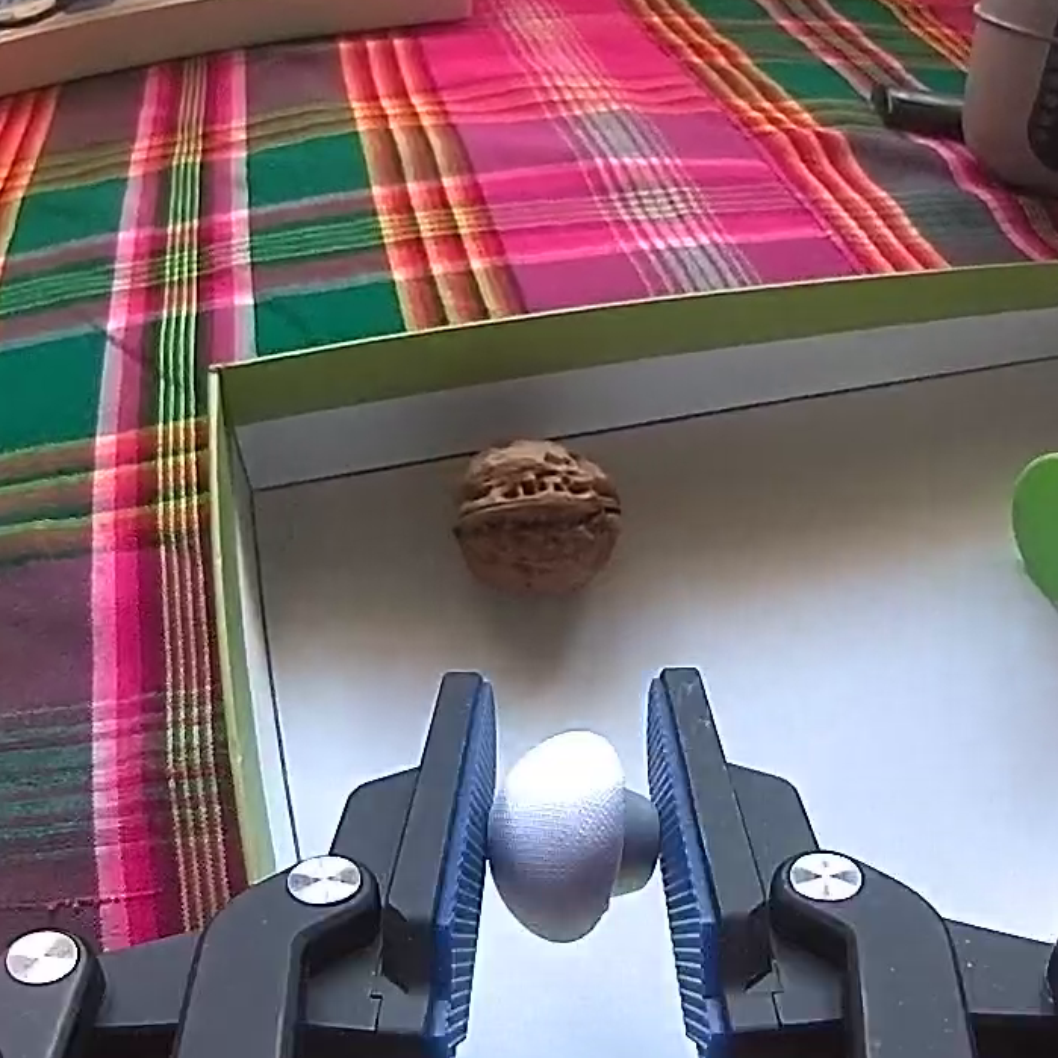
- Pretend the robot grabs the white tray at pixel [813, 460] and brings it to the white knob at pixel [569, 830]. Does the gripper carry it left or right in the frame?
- left
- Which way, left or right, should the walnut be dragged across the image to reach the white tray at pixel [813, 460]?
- right
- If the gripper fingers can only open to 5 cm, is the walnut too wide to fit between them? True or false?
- false
